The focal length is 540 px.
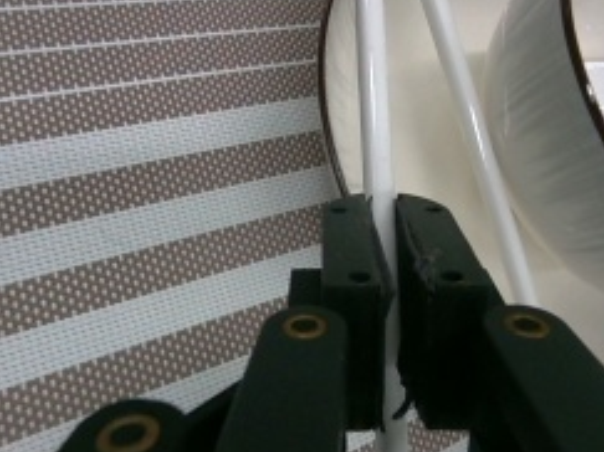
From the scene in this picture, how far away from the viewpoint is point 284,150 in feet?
0.527

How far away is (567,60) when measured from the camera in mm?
106

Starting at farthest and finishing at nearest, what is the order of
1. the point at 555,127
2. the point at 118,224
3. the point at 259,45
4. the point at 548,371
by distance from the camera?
the point at 259,45, the point at 118,224, the point at 555,127, the point at 548,371

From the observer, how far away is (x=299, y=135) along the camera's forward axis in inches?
6.44

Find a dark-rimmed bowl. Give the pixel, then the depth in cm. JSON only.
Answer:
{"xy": [580, 189], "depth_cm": 11.3}

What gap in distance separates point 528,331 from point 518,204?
7.2cm

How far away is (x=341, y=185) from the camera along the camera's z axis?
4.82 inches

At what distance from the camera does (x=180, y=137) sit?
15.1 cm

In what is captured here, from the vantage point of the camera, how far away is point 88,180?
0.140 m

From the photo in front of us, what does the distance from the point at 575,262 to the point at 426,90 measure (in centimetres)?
7.7

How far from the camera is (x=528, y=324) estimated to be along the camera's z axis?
0.229 ft

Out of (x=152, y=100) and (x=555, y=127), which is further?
(x=152, y=100)

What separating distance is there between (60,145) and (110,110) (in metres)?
0.016

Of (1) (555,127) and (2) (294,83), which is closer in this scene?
(1) (555,127)

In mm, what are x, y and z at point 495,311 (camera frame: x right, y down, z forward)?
(26, 12, 72)

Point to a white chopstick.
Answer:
[374, 90]

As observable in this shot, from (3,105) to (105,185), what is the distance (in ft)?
0.102

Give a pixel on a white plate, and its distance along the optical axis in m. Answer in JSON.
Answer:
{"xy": [433, 170], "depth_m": 0.174}

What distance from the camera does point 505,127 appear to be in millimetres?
129

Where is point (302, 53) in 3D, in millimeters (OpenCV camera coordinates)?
(0, -56, 171)
